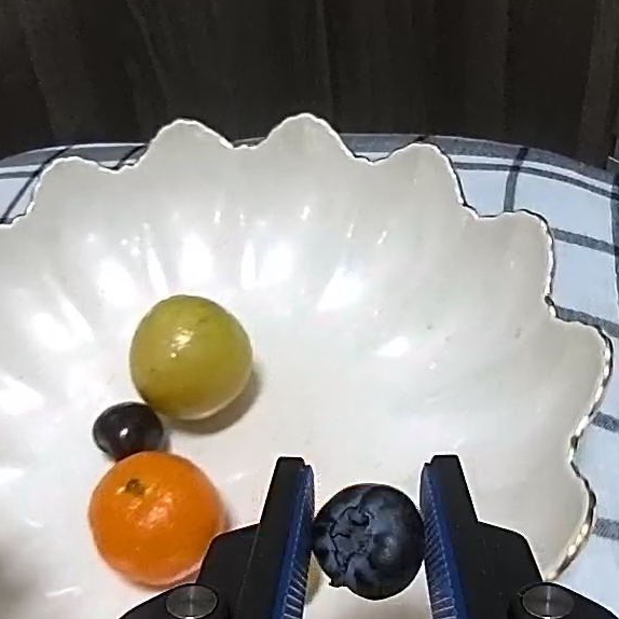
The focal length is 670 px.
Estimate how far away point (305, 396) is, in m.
0.27
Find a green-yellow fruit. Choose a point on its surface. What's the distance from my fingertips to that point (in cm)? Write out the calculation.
Where the fingertips would meet: at (371, 479), depth ~ 12.9 cm
Green-yellow fruit: at (191, 359), depth ~ 23.5 cm
Ahead = object depth - fingertip depth = 23.5 - 12.9 = 10.6 cm
Right of the fingertips ~ -6.4 cm
Down from the fingertips ~ -1.3 cm
Distance = sqrt(ahead**2 + right**2 + down**2) = sqrt(10.6**2 + (-6.4)**2 + (-1.3)**2) = 12.5 cm
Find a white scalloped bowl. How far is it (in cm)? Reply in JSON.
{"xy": [407, 334], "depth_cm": 27.7}
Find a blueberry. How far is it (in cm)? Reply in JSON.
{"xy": [370, 524], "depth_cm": 11.5}
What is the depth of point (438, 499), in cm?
10.2
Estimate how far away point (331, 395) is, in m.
0.27
